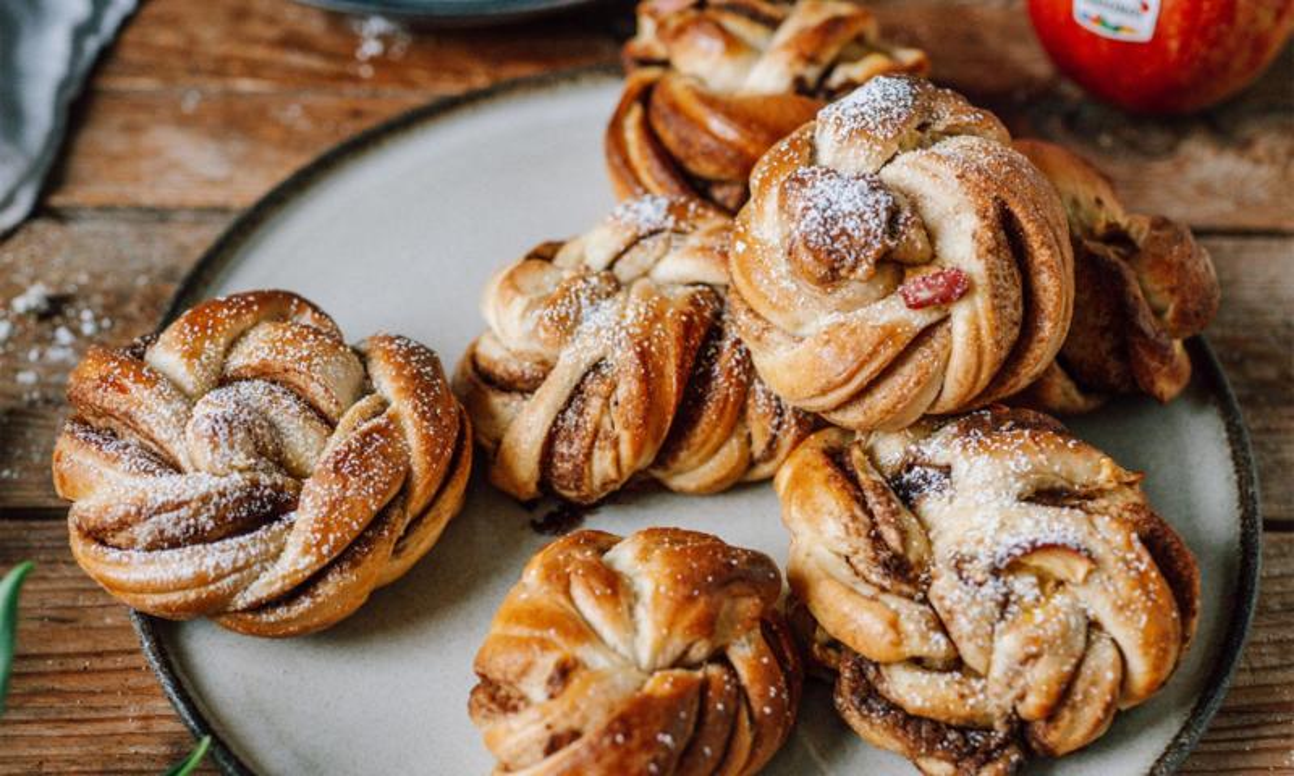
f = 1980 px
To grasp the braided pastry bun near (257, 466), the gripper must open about 3.9 inches.
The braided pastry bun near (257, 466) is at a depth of 18.3 inches.
